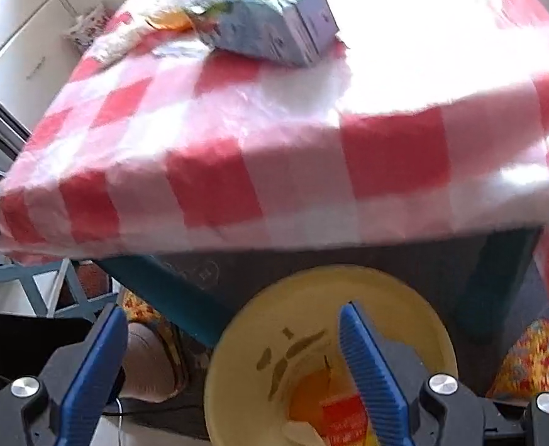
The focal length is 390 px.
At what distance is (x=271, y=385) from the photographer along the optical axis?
0.415 m

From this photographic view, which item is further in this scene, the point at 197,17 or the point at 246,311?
the point at 246,311

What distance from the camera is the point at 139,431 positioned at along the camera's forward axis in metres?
0.574

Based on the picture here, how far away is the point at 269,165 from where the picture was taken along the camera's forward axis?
0.212 m

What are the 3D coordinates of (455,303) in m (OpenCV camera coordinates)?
(0.262, 0.115, 0.504)

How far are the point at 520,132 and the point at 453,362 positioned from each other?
18.6 cm

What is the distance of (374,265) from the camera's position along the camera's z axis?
1.960 ft

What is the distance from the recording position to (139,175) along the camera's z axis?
9.55 inches

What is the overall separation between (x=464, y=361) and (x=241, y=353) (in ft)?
1.068

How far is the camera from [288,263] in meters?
0.657

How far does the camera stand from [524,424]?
0.067 meters

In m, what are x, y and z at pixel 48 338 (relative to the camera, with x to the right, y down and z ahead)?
(-0.276, 0.146, 0.404)

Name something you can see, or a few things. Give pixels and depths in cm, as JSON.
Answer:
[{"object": "red-yellow package", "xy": [351, 431], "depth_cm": 37.6}, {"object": "blue drink carton", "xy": [278, 28], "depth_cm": 22.4}, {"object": "red-checked table", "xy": [297, 163], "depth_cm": 20.7}, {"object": "yellow bin", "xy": [266, 421], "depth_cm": 39.0}]

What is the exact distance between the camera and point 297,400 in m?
0.432

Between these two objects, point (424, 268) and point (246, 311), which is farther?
point (424, 268)

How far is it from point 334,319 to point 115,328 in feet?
1.102

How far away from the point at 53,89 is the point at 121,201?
57.87 inches

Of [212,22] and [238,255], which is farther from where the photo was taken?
[238,255]
